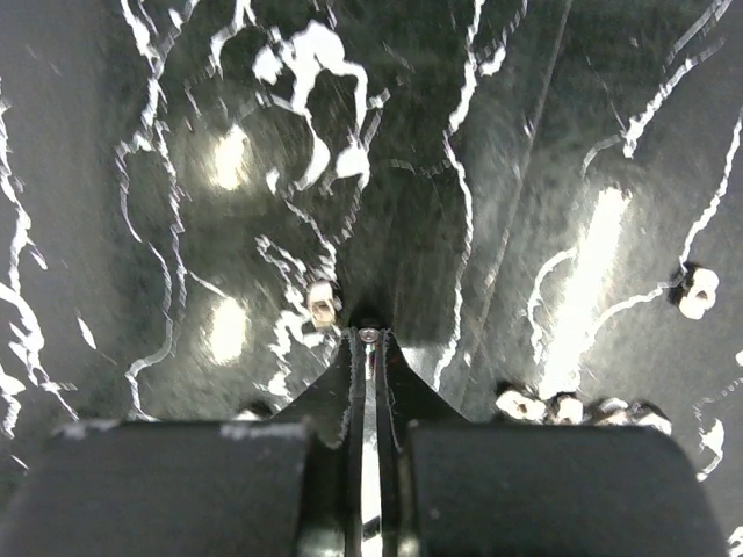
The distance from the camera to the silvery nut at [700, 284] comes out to 14 cm.
